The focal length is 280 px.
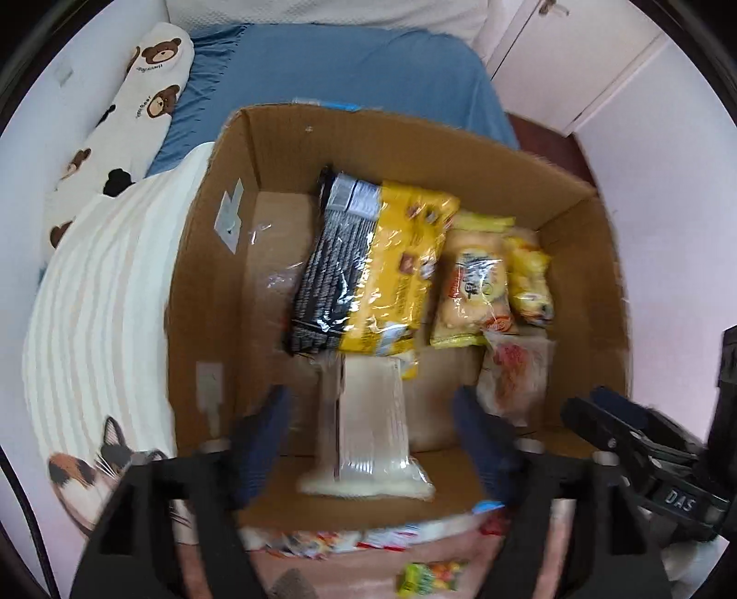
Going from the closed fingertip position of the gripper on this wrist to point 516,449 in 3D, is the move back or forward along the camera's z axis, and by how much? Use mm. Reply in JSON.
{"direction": "back", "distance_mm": 59}

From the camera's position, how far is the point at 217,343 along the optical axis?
6.68 inches

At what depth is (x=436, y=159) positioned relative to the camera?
19.8 cm

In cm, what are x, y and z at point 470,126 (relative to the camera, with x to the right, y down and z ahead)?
(30.8, -56.3, 70.2)

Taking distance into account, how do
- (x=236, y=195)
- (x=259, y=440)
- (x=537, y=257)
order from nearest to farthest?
1. (x=259, y=440)
2. (x=236, y=195)
3. (x=537, y=257)

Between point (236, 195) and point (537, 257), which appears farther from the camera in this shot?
point (537, 257)

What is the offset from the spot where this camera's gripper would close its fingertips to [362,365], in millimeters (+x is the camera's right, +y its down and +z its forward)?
(-5, 3, 55)

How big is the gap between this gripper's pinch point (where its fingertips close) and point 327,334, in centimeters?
7.6

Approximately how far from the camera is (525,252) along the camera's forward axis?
0.816 feet

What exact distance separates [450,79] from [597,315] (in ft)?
3.25

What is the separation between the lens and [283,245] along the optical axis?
23.2cm

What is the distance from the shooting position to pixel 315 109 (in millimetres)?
151

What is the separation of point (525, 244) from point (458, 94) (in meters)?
0.83

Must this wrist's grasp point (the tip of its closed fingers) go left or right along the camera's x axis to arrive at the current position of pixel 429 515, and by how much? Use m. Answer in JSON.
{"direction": "right", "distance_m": 0.031}

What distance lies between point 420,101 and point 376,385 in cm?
89.4

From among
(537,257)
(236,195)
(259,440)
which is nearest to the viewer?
(259,440)

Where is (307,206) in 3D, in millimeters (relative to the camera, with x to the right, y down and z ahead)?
(-58, -93, 241)

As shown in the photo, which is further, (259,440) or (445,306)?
(445,306)

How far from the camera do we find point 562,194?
8.47 inches

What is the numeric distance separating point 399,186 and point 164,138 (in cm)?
86.1

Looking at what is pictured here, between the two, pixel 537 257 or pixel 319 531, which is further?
pixel 537 257

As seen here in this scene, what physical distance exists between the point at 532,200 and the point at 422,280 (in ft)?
0.49

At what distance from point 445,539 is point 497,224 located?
35.2 centimetres

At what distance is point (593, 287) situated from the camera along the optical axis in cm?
21.9

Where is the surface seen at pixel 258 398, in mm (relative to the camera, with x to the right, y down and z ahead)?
(-90, 72, 207)

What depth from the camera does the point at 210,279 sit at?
0.16 metres

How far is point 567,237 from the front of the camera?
25.0cm
